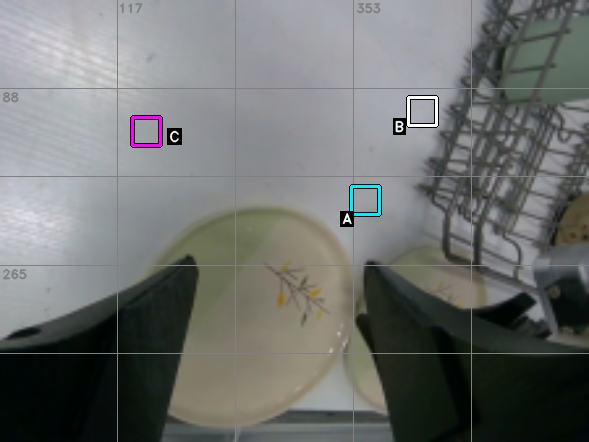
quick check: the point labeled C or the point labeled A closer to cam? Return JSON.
{"result": "point labeled C"}
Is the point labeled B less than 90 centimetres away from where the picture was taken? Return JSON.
{"result": true}
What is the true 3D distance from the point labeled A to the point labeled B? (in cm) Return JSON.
{"result_cm": 11}
